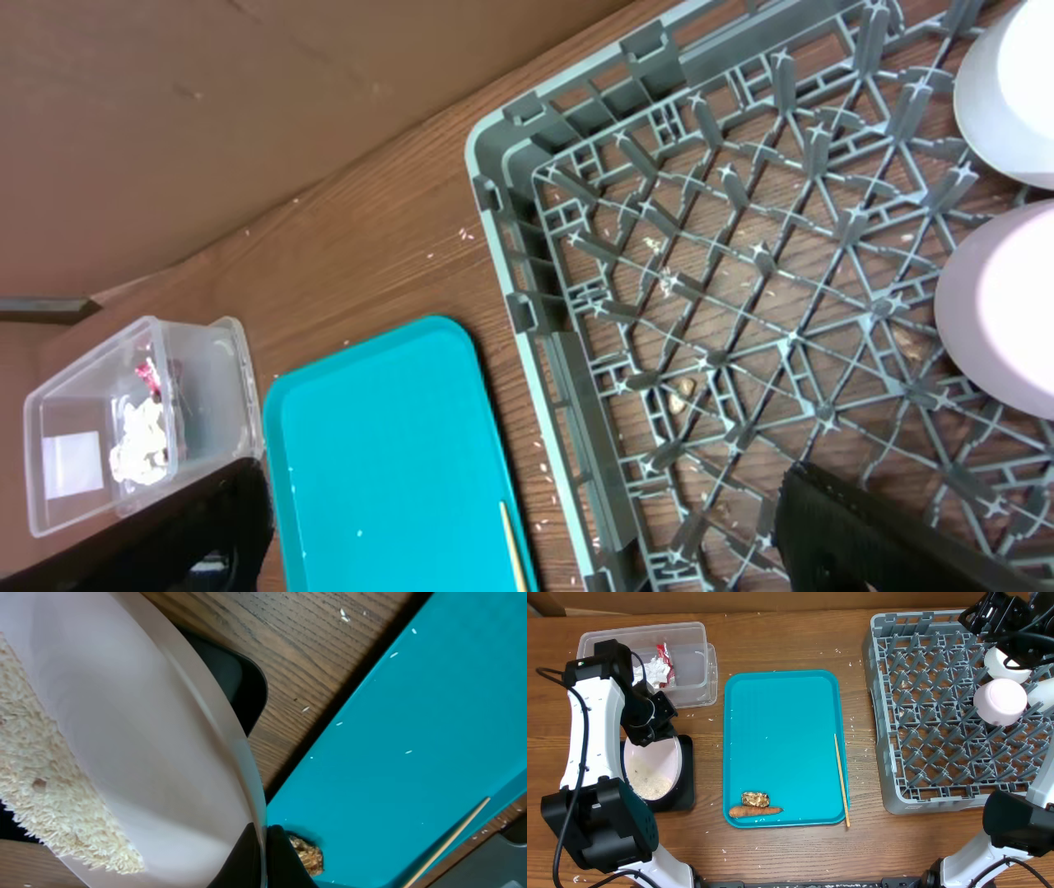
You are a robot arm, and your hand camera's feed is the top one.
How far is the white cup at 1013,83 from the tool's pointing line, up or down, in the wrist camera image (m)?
Up: 0.057 meters
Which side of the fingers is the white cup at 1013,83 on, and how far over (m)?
Right: 0.246 meters
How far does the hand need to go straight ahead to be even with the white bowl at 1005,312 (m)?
0.160 meters
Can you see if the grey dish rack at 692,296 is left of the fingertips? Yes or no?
No
